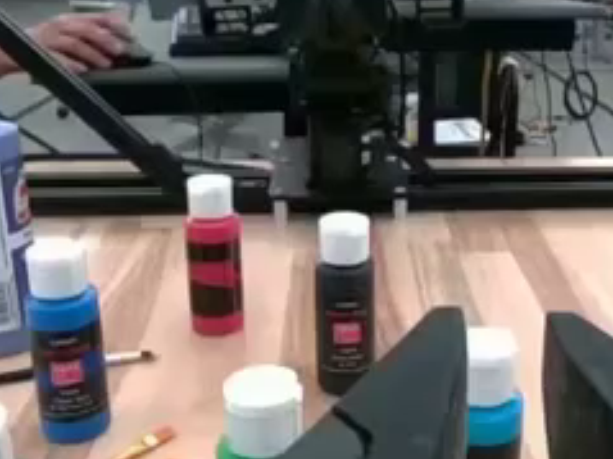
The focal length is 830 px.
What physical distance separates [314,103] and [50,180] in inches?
11.02

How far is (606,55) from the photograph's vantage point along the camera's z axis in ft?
16.41

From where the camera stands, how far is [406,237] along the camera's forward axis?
715mm

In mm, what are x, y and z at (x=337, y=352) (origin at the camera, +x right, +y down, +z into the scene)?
(19, 68, 468)

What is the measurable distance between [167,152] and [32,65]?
134mm

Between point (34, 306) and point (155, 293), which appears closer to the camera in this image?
point (34, 306)

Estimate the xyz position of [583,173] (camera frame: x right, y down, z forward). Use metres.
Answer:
(0.287, -0.058, 0.832)

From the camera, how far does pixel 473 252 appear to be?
2.223ft

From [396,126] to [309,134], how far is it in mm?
88

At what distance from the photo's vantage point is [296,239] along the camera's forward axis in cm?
72.0

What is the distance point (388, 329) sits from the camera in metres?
0.55

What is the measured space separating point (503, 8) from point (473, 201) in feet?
1.85

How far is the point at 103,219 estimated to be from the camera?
0.79 meters

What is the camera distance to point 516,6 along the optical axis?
49.44 inches

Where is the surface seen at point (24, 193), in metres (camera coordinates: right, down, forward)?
(-0.167, -0.022, 0.530)

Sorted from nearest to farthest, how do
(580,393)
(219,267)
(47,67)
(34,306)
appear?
(580,393)
(34,306)
(219,267)
(47,67)

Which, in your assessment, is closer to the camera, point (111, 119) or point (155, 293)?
point (155, 293)

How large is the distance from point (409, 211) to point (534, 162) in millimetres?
178

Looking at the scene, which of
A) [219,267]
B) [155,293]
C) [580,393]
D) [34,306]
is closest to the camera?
[580,393]

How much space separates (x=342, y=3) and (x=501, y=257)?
24.8 cm

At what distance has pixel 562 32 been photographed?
1.23m

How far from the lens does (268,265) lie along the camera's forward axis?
0.67 m

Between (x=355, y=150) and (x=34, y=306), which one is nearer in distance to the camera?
(x=34, y=306)
